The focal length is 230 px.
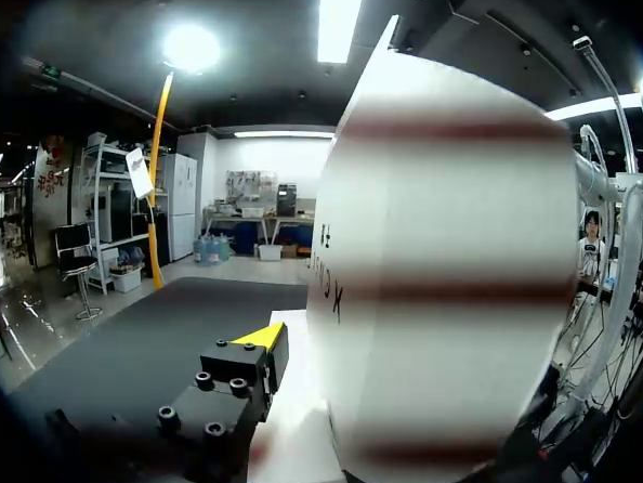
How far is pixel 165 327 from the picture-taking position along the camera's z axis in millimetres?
369

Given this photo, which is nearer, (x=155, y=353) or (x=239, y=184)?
(x=155, y=353)

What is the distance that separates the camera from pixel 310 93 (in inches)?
151.08

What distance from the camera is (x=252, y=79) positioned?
3173 millimetres

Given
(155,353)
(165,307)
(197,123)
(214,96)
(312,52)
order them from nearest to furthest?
(155,353)
(165,307)
(312,52)
(214,96)
(197,123)

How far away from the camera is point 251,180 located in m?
4.83

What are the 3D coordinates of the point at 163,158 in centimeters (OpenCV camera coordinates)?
(-292.5, -153.4, 330.5)

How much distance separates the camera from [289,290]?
64.7 centimetres

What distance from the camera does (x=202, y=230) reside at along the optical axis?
4.42 meters

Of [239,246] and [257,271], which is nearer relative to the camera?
[257,271]

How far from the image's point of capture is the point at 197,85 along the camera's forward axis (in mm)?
3000

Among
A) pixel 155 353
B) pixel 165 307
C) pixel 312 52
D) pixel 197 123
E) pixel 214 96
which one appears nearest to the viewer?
pixel 155 353

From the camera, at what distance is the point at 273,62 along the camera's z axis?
8.862ft

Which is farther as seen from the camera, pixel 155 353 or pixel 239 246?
pixel 239 246

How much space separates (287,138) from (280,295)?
4.94m

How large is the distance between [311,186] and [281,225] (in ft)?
3.55

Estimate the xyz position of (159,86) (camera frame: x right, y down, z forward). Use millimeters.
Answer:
(-2844, -2713, 2527)

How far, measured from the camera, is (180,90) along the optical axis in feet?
9.88

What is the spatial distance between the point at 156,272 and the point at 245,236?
368.3 centimetres

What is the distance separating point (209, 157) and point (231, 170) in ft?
2.01

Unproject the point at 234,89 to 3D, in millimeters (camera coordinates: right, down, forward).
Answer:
(-1673, -2897, 3428)

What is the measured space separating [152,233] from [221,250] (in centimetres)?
302.4

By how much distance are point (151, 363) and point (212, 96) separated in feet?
16.21
